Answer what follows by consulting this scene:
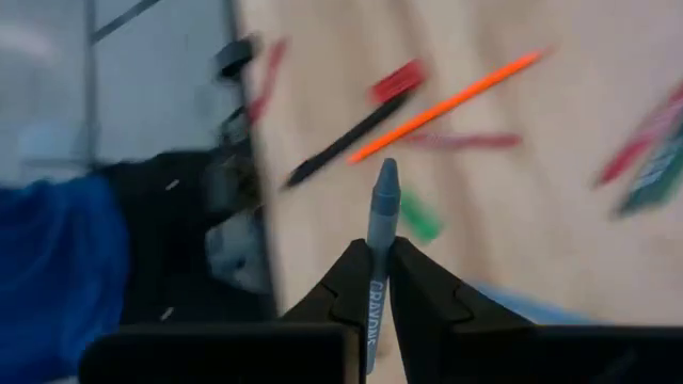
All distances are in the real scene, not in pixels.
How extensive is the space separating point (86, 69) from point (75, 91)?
15.2 centimetres

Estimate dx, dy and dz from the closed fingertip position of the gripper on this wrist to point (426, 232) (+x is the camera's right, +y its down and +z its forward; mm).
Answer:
(54, 11, 162)

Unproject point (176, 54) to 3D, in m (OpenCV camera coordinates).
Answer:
(-0.789, -0.657, 1.614)

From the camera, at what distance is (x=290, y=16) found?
360 millimetres

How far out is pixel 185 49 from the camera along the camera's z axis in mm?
1594

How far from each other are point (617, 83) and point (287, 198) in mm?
273

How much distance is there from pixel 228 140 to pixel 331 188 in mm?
117

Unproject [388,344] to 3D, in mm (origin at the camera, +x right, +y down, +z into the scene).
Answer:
(36, 120, 277)

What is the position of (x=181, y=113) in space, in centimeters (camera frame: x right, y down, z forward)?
(-73.0, -36.4, 154.8)

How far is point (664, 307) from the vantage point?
0.686 feet

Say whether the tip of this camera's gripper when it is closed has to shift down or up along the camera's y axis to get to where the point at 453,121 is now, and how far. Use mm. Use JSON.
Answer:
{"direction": "up", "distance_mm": 77}

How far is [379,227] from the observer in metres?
0.097

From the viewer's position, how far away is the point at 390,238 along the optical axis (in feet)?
0.325

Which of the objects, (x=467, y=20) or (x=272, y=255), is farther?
(x=272, y=255)

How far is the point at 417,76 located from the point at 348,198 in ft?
0.391

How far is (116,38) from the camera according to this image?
1.827 metres

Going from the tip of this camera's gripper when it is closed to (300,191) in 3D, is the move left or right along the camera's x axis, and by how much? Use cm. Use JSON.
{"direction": "left", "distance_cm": 5.2}

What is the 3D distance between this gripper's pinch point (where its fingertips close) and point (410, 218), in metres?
0.173

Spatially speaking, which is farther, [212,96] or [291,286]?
[212,96]

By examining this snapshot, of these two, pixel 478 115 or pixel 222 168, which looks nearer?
pixel 478 115

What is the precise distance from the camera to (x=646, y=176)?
8.61 inches

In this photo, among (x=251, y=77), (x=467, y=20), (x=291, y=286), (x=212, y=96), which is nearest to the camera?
(x=467, y=20)

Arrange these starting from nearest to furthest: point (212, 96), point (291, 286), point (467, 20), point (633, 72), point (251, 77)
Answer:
1. point (633, 72)
2. point (467, 20)
3. point (291, 286)
4. point (251, 77)
5. point (212, 96)

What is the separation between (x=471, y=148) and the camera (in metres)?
0.267

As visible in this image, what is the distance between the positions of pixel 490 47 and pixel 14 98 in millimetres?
2323

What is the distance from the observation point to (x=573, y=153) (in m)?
0.238
